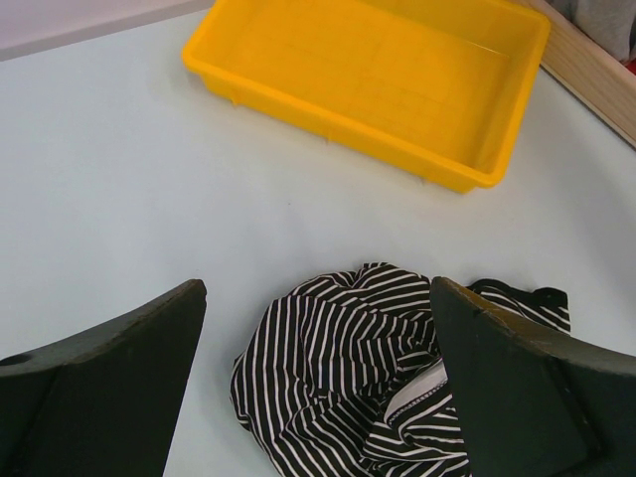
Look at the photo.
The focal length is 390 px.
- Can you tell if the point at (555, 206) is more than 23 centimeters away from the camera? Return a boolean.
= true
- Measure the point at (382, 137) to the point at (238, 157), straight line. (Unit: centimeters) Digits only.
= 16.9
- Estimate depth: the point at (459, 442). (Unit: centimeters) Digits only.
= 27.4
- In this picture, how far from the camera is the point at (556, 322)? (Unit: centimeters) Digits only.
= 39.3
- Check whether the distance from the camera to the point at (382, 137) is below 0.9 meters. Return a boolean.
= true
